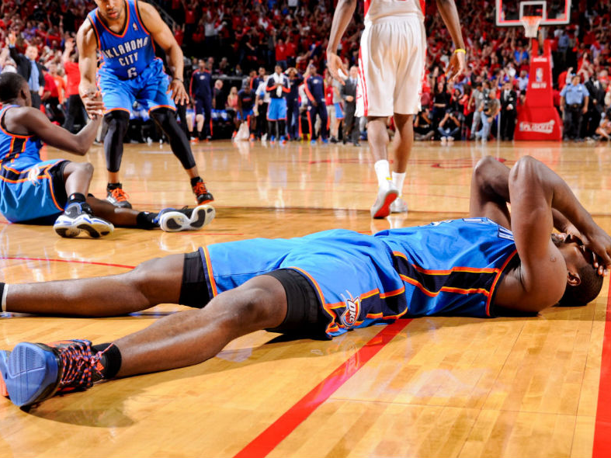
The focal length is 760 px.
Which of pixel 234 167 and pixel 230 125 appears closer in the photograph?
pixel 234 167

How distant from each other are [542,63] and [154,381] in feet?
51.4

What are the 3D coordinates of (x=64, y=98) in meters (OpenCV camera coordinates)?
(-5.06, -2.74, 16.04)

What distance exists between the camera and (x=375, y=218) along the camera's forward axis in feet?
15.0

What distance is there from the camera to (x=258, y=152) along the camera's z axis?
12752mm

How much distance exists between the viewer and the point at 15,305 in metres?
2.29

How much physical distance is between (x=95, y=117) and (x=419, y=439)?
11.0 feet

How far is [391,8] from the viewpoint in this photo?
501 centimetres

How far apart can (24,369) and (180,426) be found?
33cm

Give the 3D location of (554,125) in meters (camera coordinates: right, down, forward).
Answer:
(5.43, -2.26, 16.71)

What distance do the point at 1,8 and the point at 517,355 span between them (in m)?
19.9

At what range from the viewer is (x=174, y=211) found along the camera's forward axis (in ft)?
13.6

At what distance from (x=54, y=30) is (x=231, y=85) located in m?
4.76

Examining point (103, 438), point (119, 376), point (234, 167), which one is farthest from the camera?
point (234, 167)

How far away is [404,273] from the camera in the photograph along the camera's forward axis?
7.31 feet

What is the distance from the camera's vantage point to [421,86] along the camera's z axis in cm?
519

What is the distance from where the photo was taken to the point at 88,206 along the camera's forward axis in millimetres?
4073

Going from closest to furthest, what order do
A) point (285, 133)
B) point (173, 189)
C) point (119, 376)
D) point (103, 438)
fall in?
point (103, 438)
point (119, 376)
point (173, 189)
point (285, 133)

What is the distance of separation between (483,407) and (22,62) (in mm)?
13938

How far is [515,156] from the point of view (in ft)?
35.3

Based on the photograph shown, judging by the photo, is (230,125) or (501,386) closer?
(501,386)

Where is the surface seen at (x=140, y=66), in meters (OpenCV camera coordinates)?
(-1.09, -1.08, 5.05)

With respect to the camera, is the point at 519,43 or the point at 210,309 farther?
the point at 519,43
